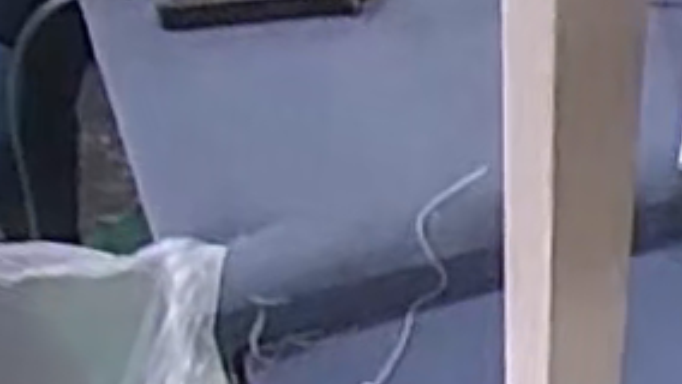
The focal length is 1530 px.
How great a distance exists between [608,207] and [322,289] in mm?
533

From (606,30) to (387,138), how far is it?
2.079ft

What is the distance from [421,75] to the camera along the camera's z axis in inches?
48.83

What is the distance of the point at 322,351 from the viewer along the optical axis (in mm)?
1094

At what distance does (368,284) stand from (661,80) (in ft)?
0.980

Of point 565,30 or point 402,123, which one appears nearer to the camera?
point 565,30

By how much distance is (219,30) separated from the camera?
1.384 metres

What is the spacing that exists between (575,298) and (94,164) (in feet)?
4.915

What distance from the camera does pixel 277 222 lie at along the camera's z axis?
3.705 ft

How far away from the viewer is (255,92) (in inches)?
50.78

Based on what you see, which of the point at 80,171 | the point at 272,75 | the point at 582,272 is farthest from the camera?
the point at 80,171

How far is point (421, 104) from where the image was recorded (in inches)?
47.51

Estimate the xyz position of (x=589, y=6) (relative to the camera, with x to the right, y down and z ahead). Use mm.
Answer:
(88, -66, 538)

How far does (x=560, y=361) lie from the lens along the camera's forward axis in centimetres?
62.6

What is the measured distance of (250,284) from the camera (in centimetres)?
110.0

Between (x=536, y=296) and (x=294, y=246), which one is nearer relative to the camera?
(x=536, y=296)

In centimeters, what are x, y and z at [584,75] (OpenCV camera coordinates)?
(8.8, -4.2, 55.2)

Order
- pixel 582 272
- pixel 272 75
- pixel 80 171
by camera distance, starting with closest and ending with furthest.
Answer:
pixel 582 272
pixel 272 75
pixel 80 171

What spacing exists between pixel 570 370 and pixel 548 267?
5.9 centimetres

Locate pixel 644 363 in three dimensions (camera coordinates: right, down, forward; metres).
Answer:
(0.230, 0.130, 1.162)

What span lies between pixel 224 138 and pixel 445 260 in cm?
23.6

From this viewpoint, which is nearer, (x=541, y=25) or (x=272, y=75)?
(x=541, y=25)

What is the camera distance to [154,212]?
123.0 cm
